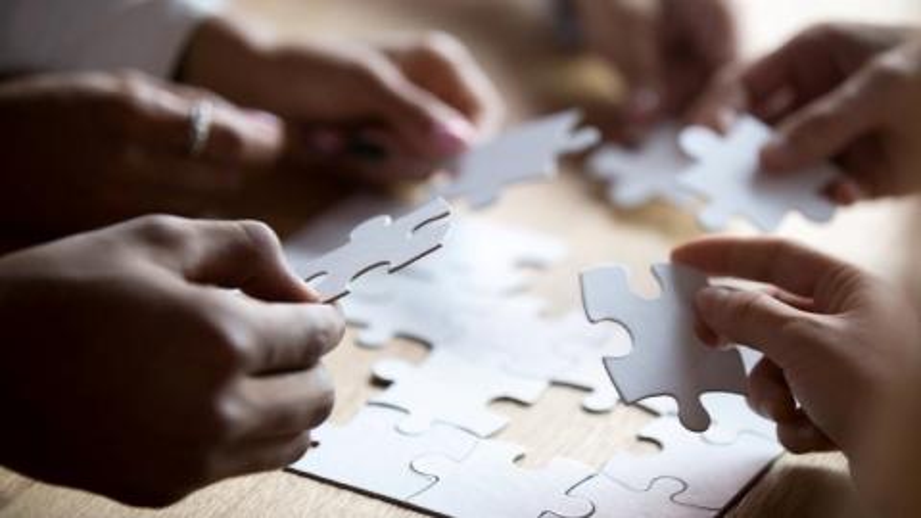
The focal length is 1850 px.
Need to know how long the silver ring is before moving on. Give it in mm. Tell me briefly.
Somewhere around 20 millimeters.
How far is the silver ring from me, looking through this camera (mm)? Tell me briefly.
It's about 653 millimeters away.
